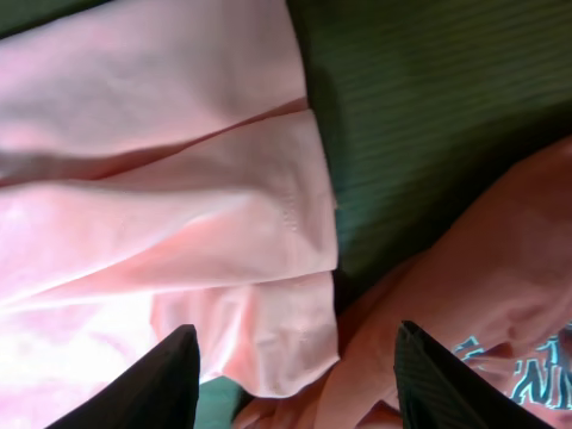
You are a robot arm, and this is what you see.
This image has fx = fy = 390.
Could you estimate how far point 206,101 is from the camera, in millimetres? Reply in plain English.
Point 206,101 lies at roughly 155 mm from the camera.
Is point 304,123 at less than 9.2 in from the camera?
Yes
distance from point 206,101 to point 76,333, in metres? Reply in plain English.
Measured in 3D, the distance from point 206,101 to point 76,333 is 0.129 m.
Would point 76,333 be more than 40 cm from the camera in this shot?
No
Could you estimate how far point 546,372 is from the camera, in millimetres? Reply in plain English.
Along the camera's viewing axis, point 546,372 is 216 mm out.
